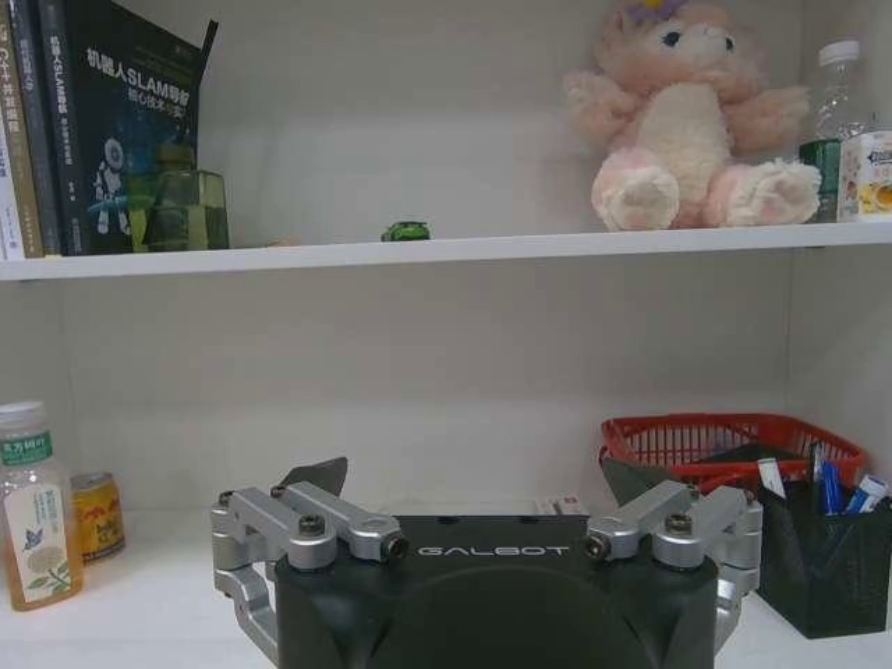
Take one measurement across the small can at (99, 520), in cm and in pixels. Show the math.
Actual size ≈ 9.5 cm
Edges: (93, 474), (105, 556)
Size in the image = √((105 - 93)² + (556 - 474)²) = 83 px
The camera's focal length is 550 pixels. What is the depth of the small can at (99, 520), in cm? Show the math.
Depth = focal length × actual size / size in the image = 550 × 9.5 / 83 = 63.0 cm
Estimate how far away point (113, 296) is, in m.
0.731
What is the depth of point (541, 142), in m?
0.681
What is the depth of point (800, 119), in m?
0.547
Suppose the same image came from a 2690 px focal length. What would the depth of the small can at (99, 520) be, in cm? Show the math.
Depth = focal length × actual size / size in the image = 2690 × 9.5 / 83 = 307.9 cm
